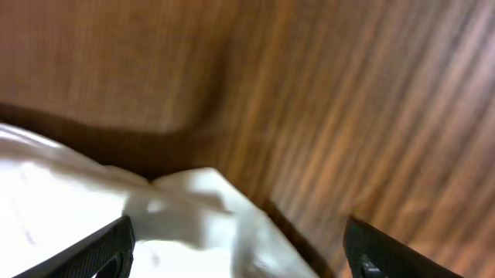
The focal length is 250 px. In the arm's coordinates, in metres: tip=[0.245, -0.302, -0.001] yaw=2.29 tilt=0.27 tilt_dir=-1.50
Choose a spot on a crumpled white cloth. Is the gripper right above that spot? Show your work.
Crumpled white cloth: pixel (92, 216)
Spot straight below the gripper: (246, 225)
Gap right in the image: about -0.062 m
Gap up in the image: about 0.001 m
Image right, in the arm's axes = (cos(yaw), sin(yaw)) = (cos(2.29), sin(2.29)) = (-0.659, 0.752)
Image up, in the arm's axes = (-sin(yaw), cos(yaw)) = (-0.752, -0.659)
Move = gap right * image right + gap up * image up = -0.062 * (-0.659, 0.752) + 0.001 * (-0.752, -0.659) = (0.040, -0.047) m
New position = tip + move = (0.245, -0.302) + (0.040, -0.047) = (0.285, -0.349) m
Length of the move = sqrt(0.040^2 + (-0.047)^2) = 0.062 m
Lined up (within 0.02 m)? 0.062 >= 0.02, so no
